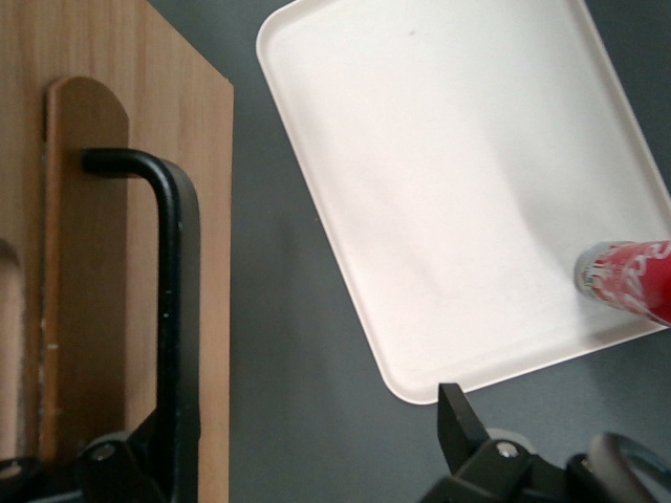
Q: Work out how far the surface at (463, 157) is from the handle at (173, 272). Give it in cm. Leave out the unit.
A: 31
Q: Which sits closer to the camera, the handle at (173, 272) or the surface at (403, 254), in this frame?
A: handle at (173, 272)
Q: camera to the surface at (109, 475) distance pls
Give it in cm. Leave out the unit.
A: 9
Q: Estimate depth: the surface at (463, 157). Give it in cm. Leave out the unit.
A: 36
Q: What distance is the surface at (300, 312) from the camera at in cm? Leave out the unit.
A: 39
